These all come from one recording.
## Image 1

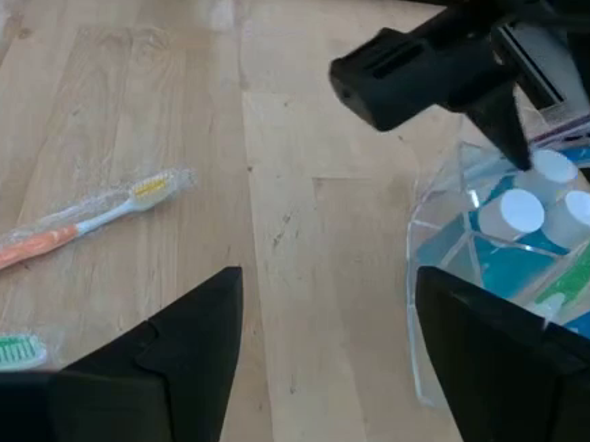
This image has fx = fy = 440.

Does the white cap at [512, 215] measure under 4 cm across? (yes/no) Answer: yes
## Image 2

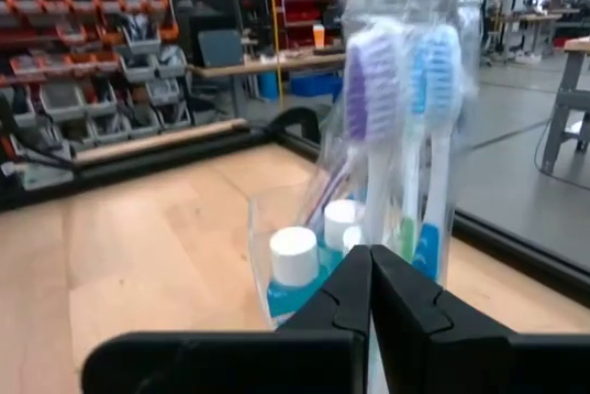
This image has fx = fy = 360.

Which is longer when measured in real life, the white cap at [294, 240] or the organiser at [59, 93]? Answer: organiser
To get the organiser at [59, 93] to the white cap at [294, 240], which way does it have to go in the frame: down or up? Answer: down
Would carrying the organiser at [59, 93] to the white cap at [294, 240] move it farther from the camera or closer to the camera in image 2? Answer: closer
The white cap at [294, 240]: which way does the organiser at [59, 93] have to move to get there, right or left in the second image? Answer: right
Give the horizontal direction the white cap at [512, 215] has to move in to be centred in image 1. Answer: left
